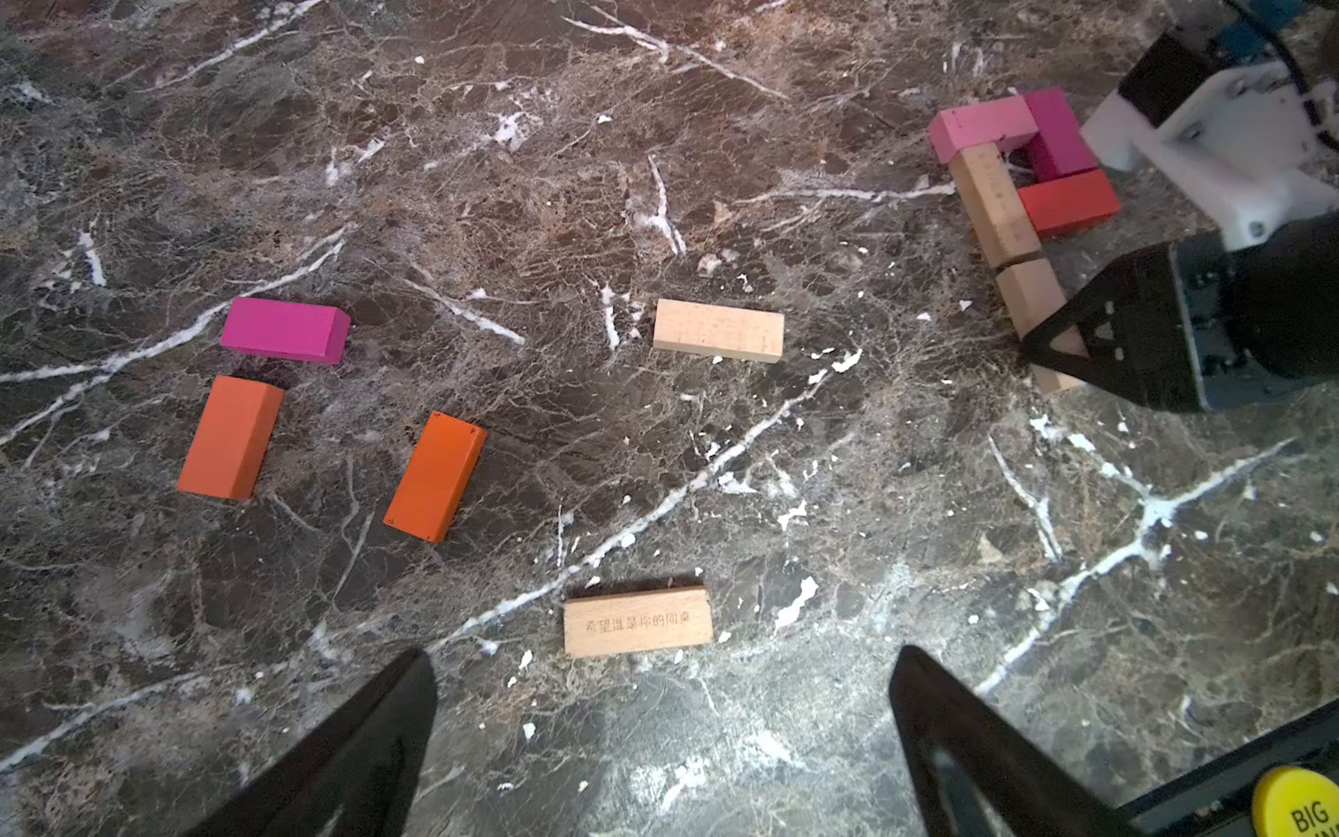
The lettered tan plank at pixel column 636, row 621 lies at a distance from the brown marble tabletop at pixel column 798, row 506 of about 10.6 cm.
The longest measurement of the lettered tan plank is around 7.5 cm.
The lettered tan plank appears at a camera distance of 23.8 cm.
